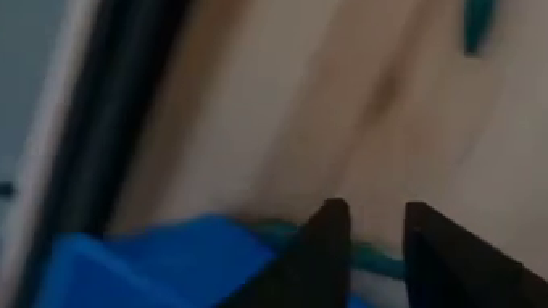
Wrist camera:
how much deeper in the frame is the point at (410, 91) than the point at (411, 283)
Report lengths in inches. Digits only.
2.1

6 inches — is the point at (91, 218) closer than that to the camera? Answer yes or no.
No

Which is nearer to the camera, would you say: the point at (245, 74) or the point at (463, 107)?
point at (463, 107)

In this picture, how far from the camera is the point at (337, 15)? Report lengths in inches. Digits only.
5.9

